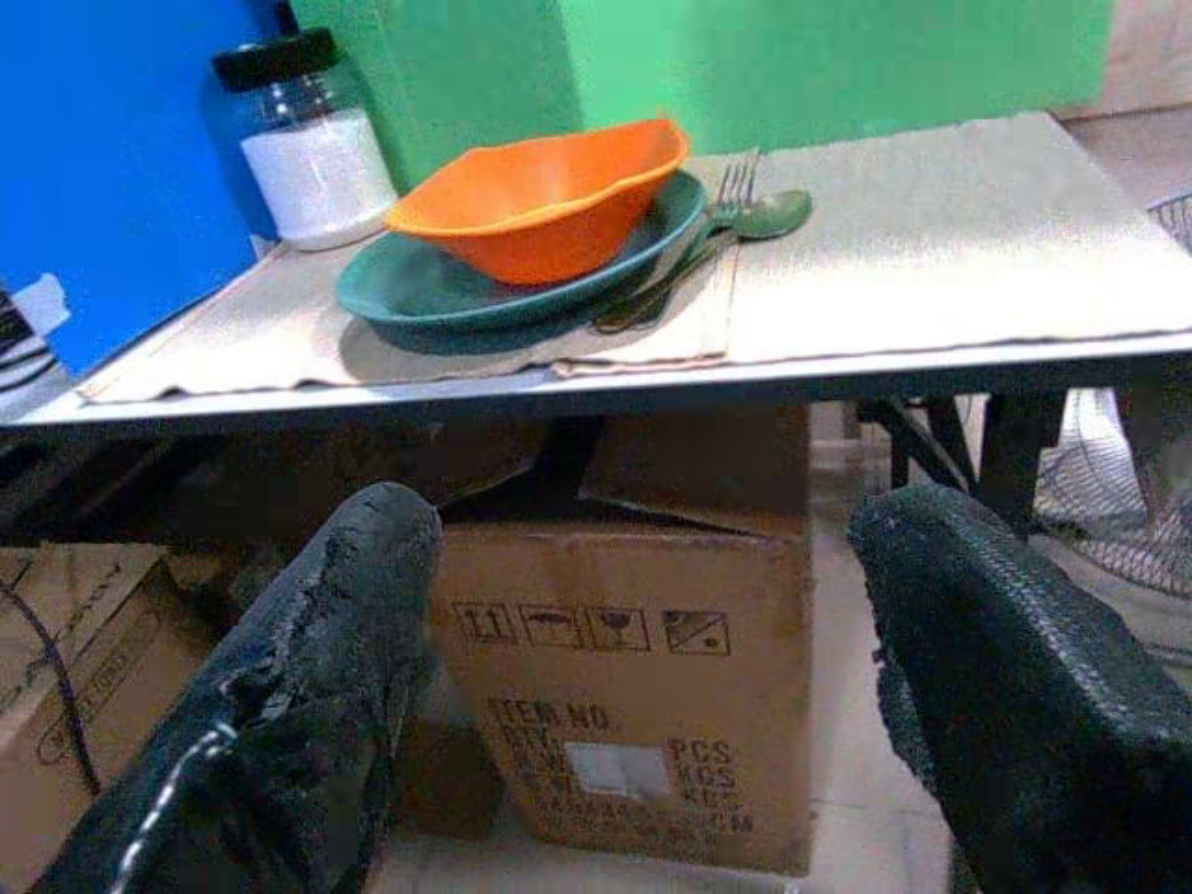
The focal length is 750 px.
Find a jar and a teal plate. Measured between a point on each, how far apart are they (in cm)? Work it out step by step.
Jar: at (304, 129), depth ≈ 58.9 cm
Teal plate: at (403, 284), depth ≈ 49.4 cm
Gap in the image plane ≈ 17.5 cm
Depth gap = 58.9 - 49.4 = 9.5 cm
Distance = √(gap in the image plane² + depth gap²) = √(17.5² + 9.5²) = 19.9 cm
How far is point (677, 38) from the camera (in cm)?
57.4
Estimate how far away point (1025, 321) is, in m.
0.35
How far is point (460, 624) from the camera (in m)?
0.65
